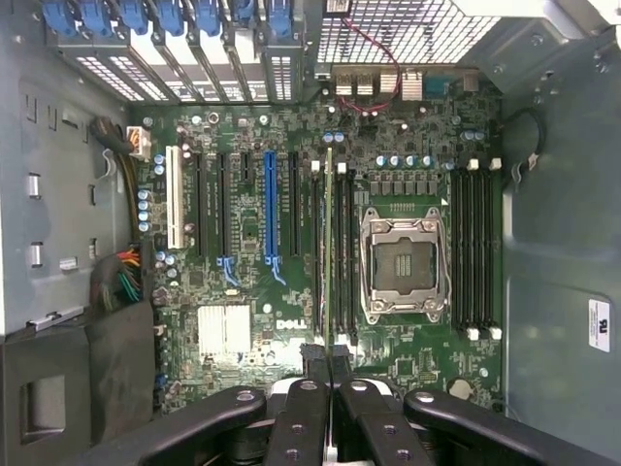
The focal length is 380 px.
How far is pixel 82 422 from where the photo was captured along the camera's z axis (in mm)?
215

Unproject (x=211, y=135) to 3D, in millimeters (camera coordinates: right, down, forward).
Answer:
(-86, -89, 332)

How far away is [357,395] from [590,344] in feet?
0.71

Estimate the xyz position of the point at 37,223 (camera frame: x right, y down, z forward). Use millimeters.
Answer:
(-153, -8, 212)

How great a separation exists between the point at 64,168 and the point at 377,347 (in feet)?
0.91

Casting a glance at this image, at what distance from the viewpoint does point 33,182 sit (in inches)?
8.23

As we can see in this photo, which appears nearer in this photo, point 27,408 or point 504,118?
point 27,408

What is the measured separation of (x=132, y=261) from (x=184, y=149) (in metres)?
0.10

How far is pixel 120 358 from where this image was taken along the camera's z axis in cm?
25.4

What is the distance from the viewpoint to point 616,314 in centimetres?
21.8

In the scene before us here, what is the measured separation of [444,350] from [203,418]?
0.30m

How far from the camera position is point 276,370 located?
1.112 ft

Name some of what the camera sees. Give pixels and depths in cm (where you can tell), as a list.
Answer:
- ram [328,241]
- empty CPU socket [404,265]: 33.8 cm

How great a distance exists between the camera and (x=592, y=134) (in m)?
0.23

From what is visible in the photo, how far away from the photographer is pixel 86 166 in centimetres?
26.4

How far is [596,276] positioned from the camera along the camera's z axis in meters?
0.23

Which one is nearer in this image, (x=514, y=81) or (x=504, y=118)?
(x=514, y=81)

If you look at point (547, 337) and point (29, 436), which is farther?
point (547, 337)
